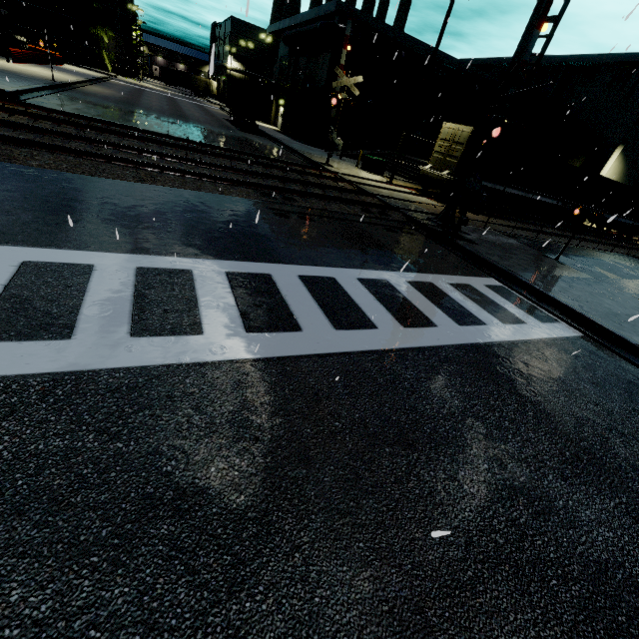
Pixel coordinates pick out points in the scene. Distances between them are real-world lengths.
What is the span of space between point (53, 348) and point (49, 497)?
67.4 inches

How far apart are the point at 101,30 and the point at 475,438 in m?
79.5

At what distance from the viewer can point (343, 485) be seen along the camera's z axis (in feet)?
9.56

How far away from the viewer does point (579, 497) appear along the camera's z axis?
348 centimetres

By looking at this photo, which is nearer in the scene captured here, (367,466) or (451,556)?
(451,556)

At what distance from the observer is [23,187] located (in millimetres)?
6680

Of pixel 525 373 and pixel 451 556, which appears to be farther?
pixel 525 373

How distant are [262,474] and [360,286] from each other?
4.67m

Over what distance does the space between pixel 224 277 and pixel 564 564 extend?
556 centimetres

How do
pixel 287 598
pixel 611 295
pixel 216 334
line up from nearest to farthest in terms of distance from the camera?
pixel 287 598
pixel 216 334
pixel 611 295

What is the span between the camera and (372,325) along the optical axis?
18.0ft

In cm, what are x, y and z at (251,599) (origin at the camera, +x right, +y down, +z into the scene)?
(-45, 183, 209)

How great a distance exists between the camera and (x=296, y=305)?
17.8 ft

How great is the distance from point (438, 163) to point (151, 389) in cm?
2210

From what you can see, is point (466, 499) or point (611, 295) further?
point (611, 295)

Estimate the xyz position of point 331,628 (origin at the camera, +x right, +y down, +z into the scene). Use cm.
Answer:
(8, 200, 207)

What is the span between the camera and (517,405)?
15.1ft

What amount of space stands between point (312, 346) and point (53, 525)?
3.09 meters

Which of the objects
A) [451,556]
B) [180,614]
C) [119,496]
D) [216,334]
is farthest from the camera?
[216,334]

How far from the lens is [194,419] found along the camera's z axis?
310cm

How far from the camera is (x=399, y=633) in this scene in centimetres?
213

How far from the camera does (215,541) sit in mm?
2309

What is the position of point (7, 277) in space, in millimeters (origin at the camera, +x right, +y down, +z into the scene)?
(-4070, -554, 4168)
